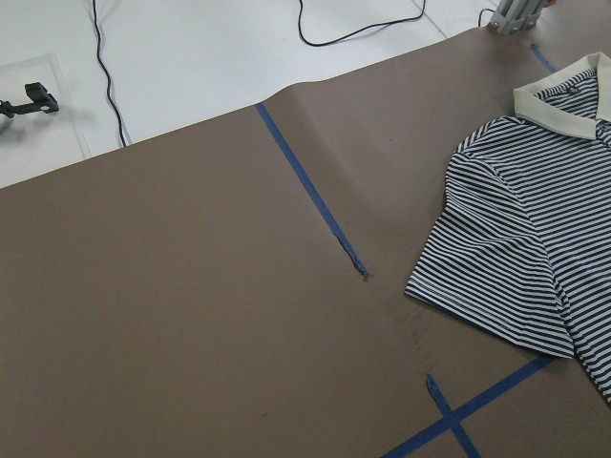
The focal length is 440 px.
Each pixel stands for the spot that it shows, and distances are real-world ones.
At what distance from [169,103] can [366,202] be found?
36.1cm

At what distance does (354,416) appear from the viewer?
0.387 metres

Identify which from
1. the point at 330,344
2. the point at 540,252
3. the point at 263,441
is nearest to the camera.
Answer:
the point at 263,441

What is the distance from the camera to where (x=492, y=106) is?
0.573m

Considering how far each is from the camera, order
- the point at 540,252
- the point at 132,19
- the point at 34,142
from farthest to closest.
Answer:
the point at 132,19, the point at 34,142, the point at 540,252

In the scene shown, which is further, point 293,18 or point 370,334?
point 293,18

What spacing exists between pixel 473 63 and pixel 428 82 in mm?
79

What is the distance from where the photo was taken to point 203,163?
1.623 ft

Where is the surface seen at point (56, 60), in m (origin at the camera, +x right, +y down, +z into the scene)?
(-0.385, -0.265, 0.683)

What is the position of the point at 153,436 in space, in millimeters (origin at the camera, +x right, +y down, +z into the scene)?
(-127, 170, 368)

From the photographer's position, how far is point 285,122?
53.0 centimetres

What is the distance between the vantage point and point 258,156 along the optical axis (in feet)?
1.659

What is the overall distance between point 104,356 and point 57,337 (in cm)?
4.7

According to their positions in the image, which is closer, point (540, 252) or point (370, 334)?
point (370, 334)

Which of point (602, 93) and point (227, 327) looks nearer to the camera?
point (227, 327)

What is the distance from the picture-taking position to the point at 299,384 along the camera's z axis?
39.5 cm

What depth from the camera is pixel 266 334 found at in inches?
16.29

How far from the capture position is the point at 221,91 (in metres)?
0.685

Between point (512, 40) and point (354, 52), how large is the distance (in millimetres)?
245

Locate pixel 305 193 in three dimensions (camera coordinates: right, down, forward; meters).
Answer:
(-0.001, -0.042, 0.488)

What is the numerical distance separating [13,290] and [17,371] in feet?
0.252

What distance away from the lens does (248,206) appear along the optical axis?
47.4cm

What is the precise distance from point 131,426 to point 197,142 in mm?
298
